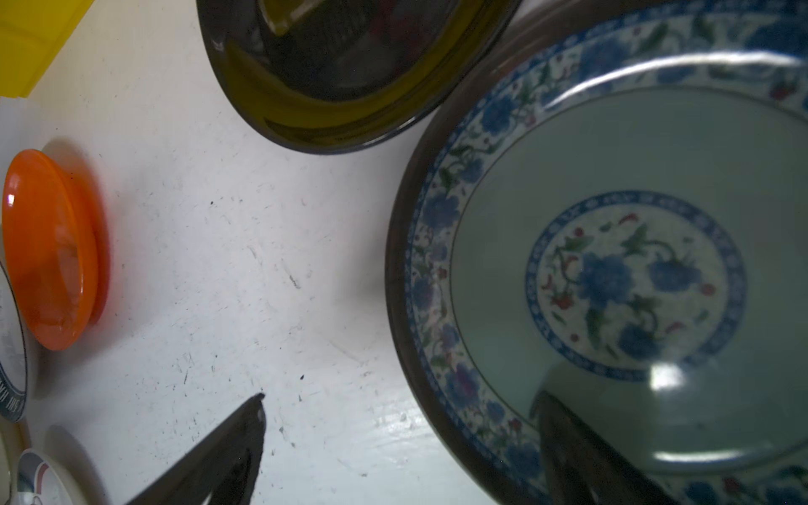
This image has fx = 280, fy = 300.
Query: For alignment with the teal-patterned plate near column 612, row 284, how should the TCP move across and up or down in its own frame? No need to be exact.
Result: right by 6 centimetres / up by 4 centimetres
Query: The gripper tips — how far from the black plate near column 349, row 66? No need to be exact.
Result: 12 centimetres
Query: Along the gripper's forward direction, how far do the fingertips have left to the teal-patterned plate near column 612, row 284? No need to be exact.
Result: 1 centimetre
